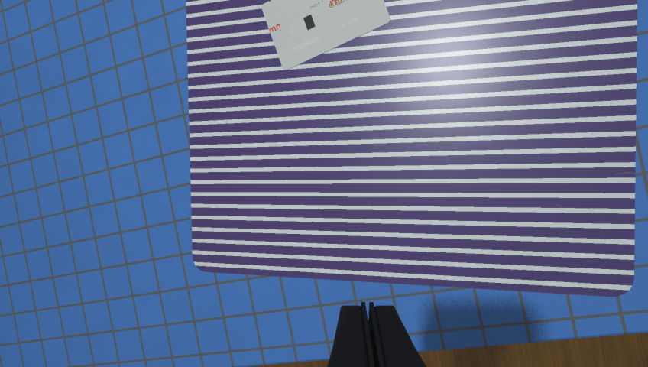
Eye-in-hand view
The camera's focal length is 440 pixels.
distance from camera to the card at column 319, row 25 in cm? Answer in JSON. -> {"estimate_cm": 32.5}
distance from camera to the spot at pixel column 87, row 222 in cm? Answer in JSON. -> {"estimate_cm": 39.4}
distance from camera to the spot at pixel column 601, row 160 in cm? Answer in JSON. -> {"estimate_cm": 27.7}
distance from camera to the spot at pixel column 171, row 254 in cm? Answer in JSON. -> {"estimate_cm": 37.0}
distance from camera to the spot at pixel column 18, row 9 in cm? Answer in JSON. -> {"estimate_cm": 40.6}
distance from camera to the spot at pixel column 99, row 244 in cm? Answer in JSON. -> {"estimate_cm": 39.1}
Tell me the distance from the viewpoint to the spot at pixel column 528, row 64. Use cm. Answer in JSON. -> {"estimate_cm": 28.7}
